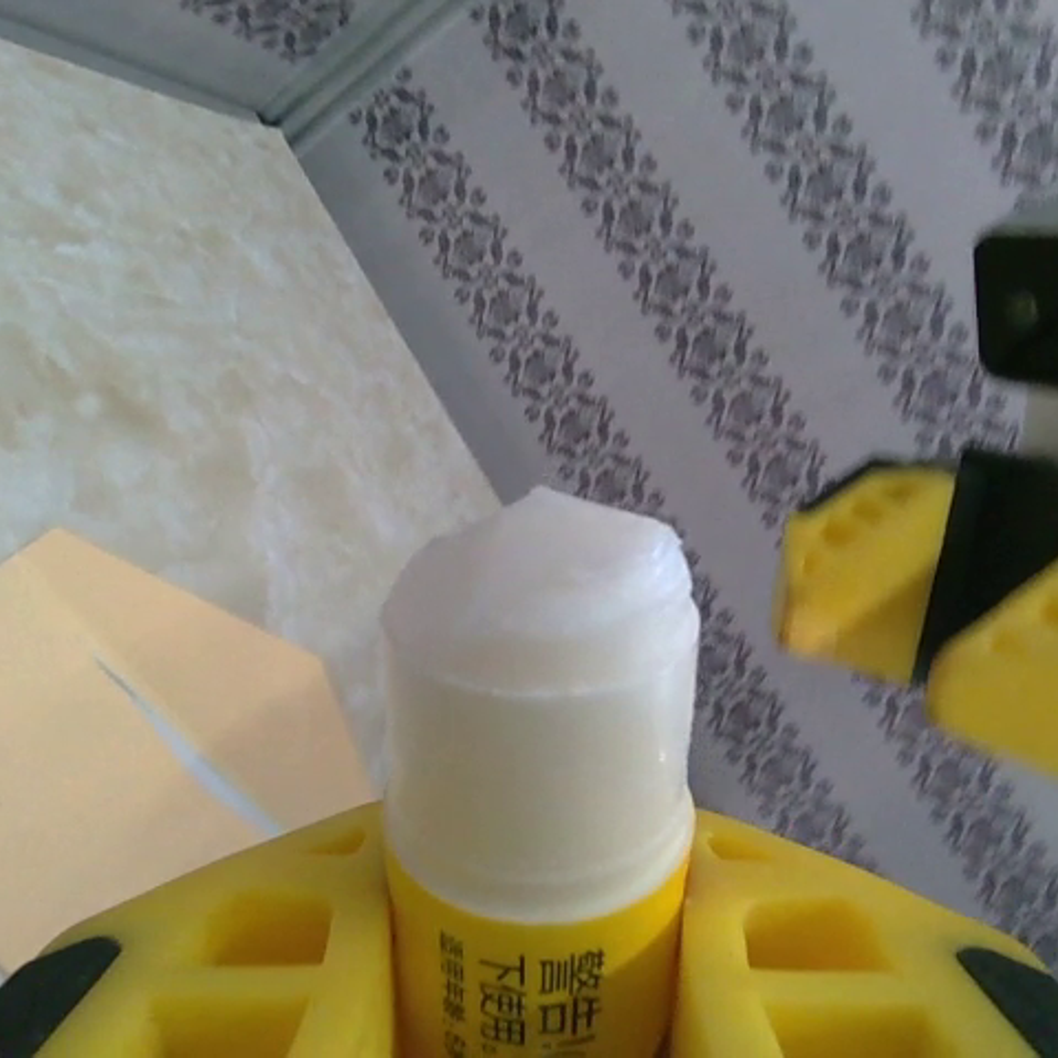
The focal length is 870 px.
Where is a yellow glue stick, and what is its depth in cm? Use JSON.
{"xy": [545, 622], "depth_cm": 5.5}
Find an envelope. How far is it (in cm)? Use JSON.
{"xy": [80, 732], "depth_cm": 30.5}
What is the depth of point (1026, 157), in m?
0.612
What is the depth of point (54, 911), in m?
0.269
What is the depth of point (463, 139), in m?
0.726
